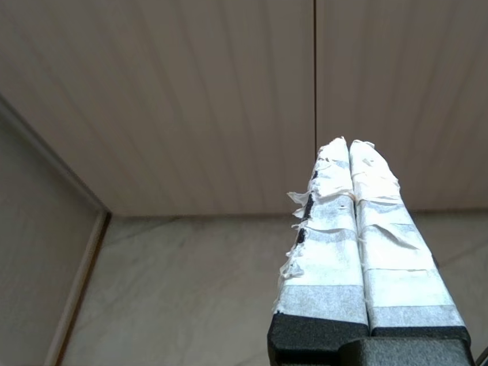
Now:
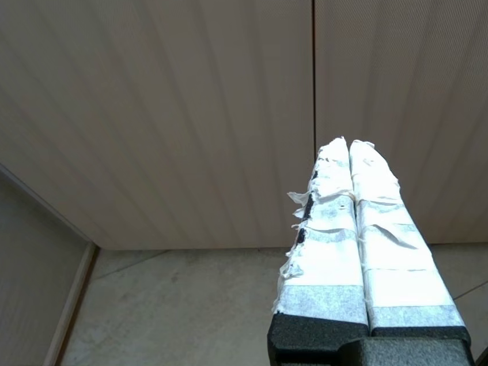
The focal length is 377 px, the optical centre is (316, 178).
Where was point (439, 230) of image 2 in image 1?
[430, 199]
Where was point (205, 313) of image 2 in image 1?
[212, 275]
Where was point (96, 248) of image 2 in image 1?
[108, 214]
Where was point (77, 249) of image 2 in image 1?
[91, 215]
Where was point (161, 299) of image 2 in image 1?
[169, 262]
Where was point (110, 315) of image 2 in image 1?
[121, 277]
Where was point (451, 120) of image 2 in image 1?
[440, 77]
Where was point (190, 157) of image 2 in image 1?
[201, 115]
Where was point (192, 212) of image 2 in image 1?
[200, 175]
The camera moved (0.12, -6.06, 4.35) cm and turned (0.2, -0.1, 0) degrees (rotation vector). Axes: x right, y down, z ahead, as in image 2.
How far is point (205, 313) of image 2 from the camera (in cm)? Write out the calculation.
Same point in image 1: (212, 275)
Lens distortion: small
Without the rotation = (212, 275) rotated by (-0.2, 0.1, 0) degrees = (213, 276)
Shift in y = 276 - 313 = -37 px
Pixels from centre = 276 - 178 = 98 px
Depth = (focal length * move down - pixels from centre * move ahead) / shift = (377 * (-6.06) - 98 * 4.35) / (-37) = (-2284.62 - 426.3) / (-37) = -2710.92 / (-37) = 73.3 cm
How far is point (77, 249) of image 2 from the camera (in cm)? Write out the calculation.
Same point in image 1: (91, 215)
Lens distortion: small
Without the rotation = (91, 215) rotated by (-0.2, 0.1, 0) degrees = (92, 216)
Shift in y = 216 - 249 = -33 px
Pixels from centre = 216 - 178 = 38 px
Depth = (focal length * move down - pixels from centre * move ahead) / shift = (377 * (-6.06) - 38 * 4.35) / (-33) = (-2284.62 - 165.3) / (-33) = -2449.92 / (-33) = 74.2 cm
